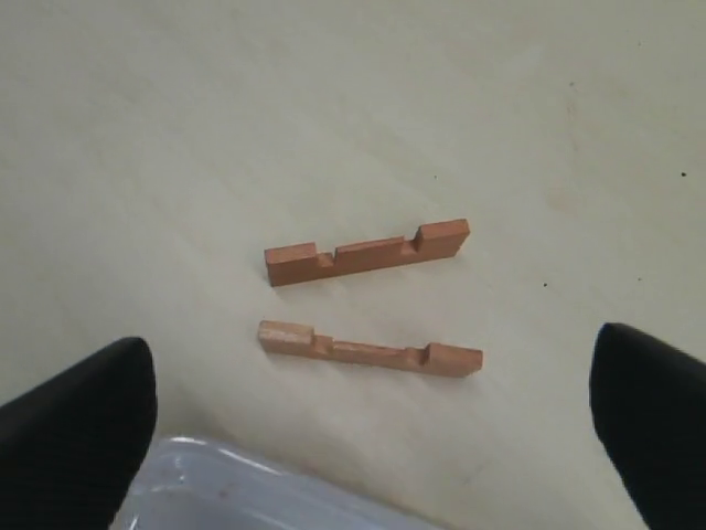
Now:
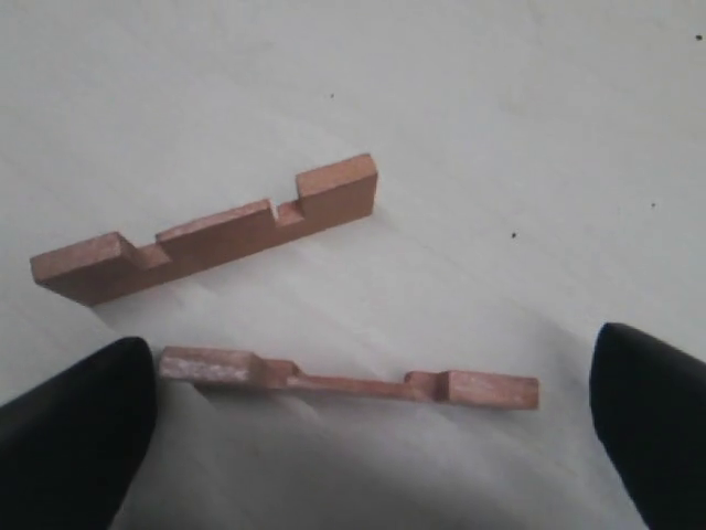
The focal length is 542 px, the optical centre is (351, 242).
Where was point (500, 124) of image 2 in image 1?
[544, 210]
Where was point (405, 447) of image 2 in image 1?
[460, 405]
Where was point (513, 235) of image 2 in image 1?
[544, 284]
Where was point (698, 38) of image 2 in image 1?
[683, 174]
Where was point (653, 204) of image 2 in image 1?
[640, 279]
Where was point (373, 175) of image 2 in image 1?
[466, 232]
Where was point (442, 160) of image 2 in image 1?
[503, 229]
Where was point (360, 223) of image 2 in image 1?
[445, 261]
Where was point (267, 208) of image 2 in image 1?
[401, 242]
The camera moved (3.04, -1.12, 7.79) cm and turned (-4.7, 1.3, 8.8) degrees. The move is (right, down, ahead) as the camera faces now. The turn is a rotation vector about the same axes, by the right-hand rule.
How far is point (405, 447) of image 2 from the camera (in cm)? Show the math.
Same point in image 1: (460, 405)
Lens distortion: small
Corrected for the turn = (460, 405) rotated by (4.7, -1.3, -8.8) degrees = (465, 340)
Parallax in y = 340 - 447 = -107 px
Pixels from centre = 340 - 242 = 98 px
Depth = (focal length * move down - pixels from centre * move ahead) / parallax = (542 * (-1.12) - 98 * 7.79) / (-107) = (-607.04 - 763.42) / (-107) = -1370.46 / (-107) = 12.8 cm
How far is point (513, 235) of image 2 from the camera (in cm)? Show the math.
Same point in image 1: (544, 284)
Lens distortion: small
Corrected for the turn = (544, 284) rotated by (4.7, -1.3, -8.8) degrees = (531, 211)
Parallax in y = 211 - 235 = -24 px
Pixels from centre = 211 - 242 = -31 px
Depth = (focal length * move down - pixels from centre * move ahead) / parallax = (542 * (-1.12) - (-31) * 7.79) / (-24) = (-607.04 - (-241.49)) / (-24) = -365.55 / (-24) = 15.2 cm
